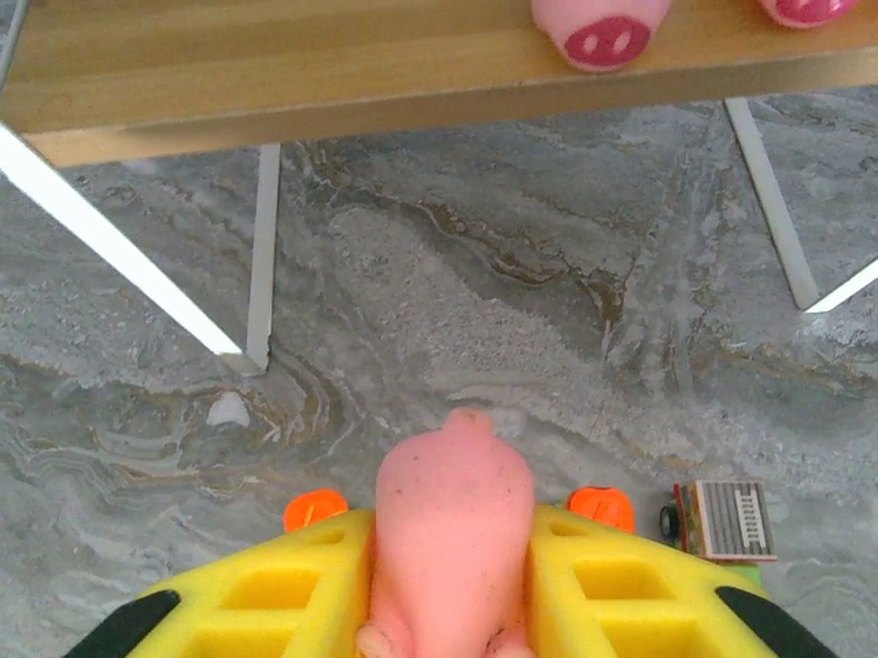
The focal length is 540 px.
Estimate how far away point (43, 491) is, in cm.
25.5
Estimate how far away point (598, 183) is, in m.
0.306
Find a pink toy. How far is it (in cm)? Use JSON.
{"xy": [456, 501], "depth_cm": 7.5}
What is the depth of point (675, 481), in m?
0.241
